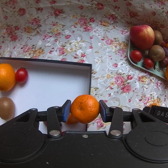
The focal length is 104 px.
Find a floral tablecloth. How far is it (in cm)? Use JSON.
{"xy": [57, 29], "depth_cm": 27.7}
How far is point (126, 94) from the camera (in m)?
0.249
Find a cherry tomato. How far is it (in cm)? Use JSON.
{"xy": [21, 75], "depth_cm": 21.0}
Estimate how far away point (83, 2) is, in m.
0.243
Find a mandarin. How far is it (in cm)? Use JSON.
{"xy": [84, 108], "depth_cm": 12.7}
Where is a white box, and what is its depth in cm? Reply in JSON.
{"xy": [51, 84], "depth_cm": 23.7}
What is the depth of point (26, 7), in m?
0.208
